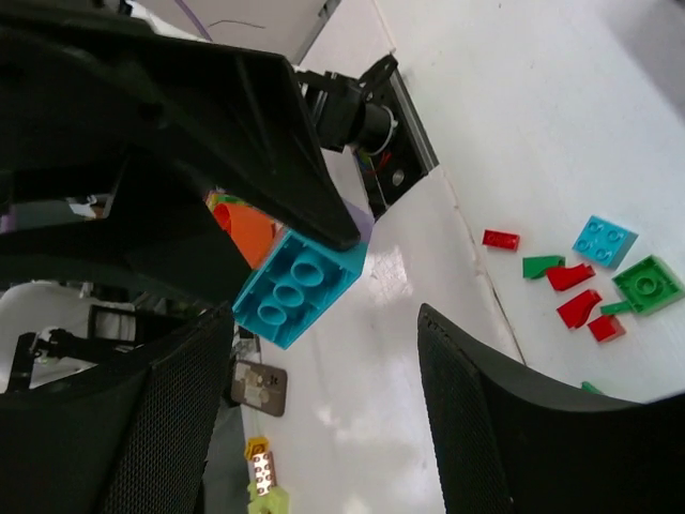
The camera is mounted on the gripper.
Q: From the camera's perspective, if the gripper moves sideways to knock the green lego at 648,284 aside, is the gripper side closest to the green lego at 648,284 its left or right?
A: right
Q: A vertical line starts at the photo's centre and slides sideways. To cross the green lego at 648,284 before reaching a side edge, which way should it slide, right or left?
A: right
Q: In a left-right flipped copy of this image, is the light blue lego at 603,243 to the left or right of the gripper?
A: left
